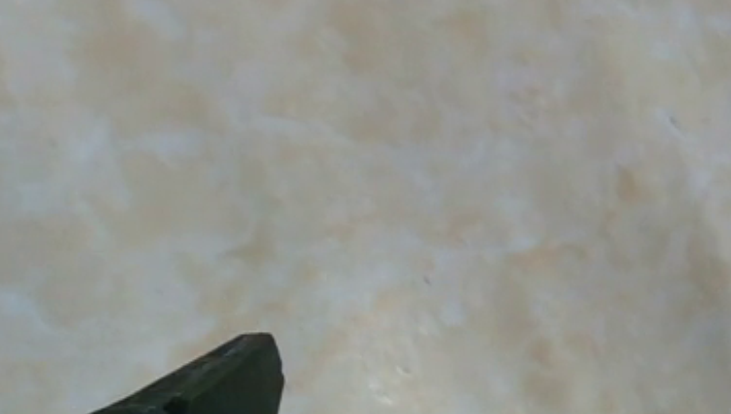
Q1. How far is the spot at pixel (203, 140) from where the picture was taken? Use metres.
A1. 0.388 m.

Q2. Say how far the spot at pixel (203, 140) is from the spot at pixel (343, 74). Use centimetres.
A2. 7.6 cm.

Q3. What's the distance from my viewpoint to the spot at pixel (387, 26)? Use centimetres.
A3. 43.2 cm.

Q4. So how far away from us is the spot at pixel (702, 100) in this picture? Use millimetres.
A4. 500 mm.

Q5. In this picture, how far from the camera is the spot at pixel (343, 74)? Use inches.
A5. 16.4 in.

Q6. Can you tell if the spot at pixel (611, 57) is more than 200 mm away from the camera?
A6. Yes.

